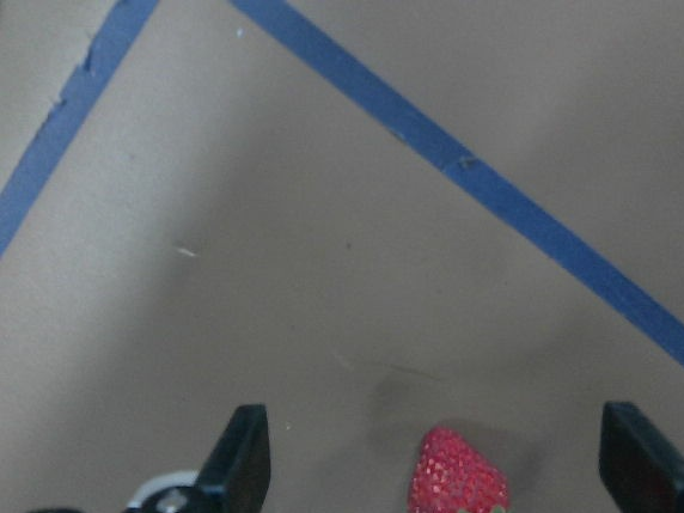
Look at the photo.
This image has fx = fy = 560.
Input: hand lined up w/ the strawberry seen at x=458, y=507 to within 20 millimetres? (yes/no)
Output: no
